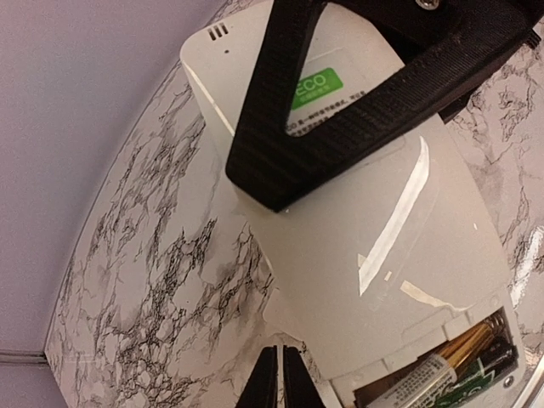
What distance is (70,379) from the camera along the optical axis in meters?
0.418

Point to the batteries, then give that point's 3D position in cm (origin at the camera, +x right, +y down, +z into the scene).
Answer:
[463, 358], at (4.6, 3.7, 5.4)

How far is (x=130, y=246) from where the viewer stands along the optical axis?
41.6 centimetres

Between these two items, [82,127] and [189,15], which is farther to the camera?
[189,15]

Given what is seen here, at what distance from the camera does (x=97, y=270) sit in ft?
1.465

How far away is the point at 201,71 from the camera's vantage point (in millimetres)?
70

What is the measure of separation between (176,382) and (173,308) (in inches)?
3.98

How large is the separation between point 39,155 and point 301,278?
0.590 m

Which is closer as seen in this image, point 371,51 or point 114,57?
point 371,51

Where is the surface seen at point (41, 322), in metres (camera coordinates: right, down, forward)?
(-0.587, 0.280, 0.509)

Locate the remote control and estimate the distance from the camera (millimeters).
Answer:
(340, 246), 61 millimeters

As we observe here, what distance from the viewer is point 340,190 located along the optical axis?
6.1cm

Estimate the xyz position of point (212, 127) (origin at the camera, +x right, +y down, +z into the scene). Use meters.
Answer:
(-0.016, -0.020, 0.068)

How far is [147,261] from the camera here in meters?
0.389

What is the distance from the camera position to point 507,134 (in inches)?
8.77

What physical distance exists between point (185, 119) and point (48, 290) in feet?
1.708

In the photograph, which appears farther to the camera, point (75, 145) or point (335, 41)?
point (75, 145)

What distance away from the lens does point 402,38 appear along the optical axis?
0.061 m

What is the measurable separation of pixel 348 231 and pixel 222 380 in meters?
0.303
